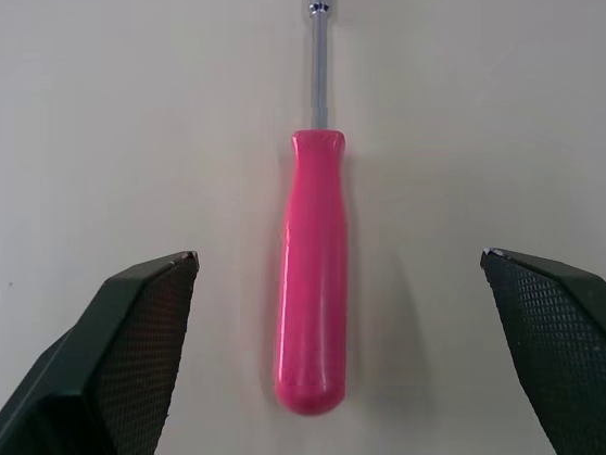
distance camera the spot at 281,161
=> About 5.9 inches
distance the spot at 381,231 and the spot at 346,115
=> About 1.7 inches
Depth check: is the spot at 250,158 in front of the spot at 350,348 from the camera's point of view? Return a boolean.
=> False
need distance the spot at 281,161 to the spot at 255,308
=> About 2.0 inches
